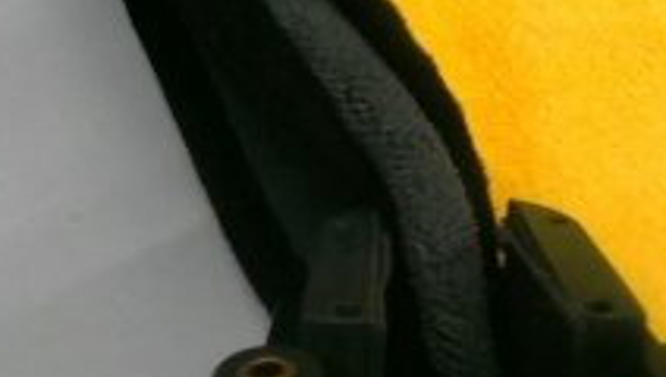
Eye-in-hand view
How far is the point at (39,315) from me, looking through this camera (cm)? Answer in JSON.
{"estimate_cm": 11.8}

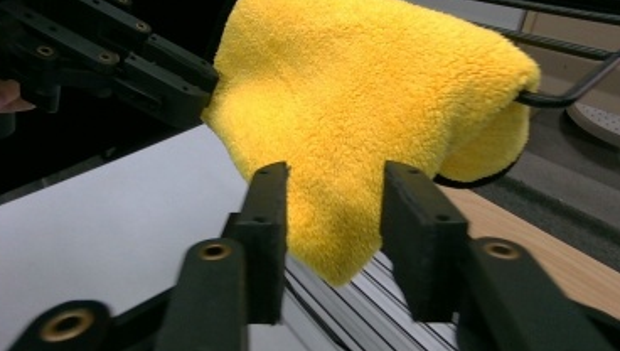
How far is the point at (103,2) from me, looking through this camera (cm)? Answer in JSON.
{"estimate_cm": 18.0}

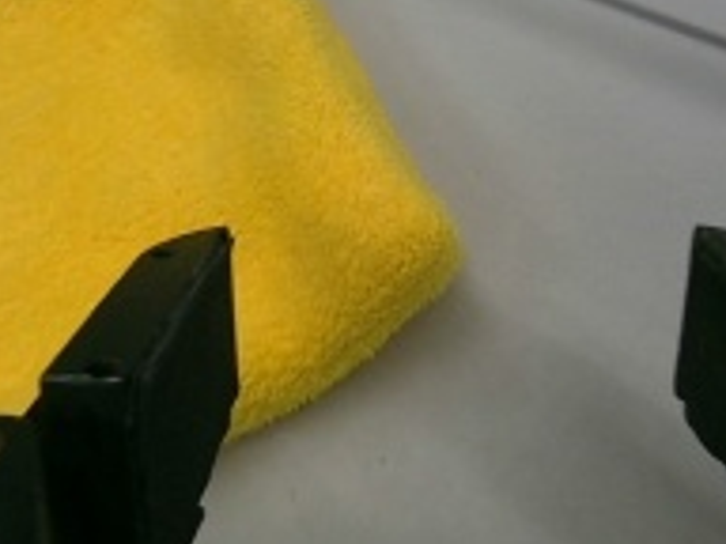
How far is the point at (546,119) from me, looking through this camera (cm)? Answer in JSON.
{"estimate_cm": 16.9}

